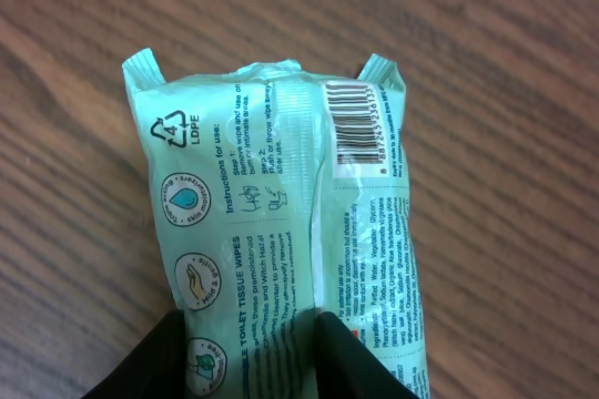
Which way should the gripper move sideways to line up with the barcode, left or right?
right

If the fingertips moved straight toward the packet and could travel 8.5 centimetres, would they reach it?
Yes.

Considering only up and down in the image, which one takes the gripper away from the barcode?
down

